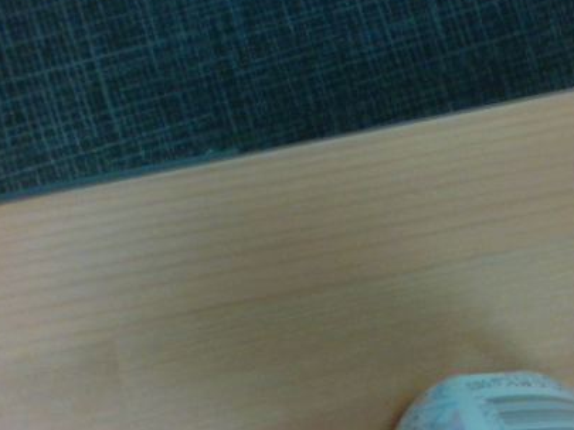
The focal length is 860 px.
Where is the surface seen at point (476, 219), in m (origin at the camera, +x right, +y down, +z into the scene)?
(0.050, 0.001, 0.226)

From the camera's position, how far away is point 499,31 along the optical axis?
71.8cm

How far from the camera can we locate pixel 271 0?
706 millimetres

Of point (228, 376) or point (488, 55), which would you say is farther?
point (488, 55)

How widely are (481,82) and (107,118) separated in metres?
0.311

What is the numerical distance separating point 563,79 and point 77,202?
0.591 m

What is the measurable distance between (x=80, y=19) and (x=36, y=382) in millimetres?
528

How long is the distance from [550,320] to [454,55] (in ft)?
1.704

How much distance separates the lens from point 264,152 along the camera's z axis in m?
0.221

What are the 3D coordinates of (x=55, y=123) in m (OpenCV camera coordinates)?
(-0.184, -0.073, 0.693)

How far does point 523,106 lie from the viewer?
226mm

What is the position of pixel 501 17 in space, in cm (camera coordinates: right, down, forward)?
(18.2, -16.8, 71.8)

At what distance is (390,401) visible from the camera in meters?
0.225

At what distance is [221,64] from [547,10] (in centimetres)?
28.1

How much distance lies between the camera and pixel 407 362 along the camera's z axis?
0.225 m

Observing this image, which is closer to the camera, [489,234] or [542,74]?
[489,234]

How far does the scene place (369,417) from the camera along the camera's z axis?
224 millimetres

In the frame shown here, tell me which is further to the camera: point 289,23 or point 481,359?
point 289,23

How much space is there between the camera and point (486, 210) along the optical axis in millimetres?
226

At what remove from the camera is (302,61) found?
0.708 meters
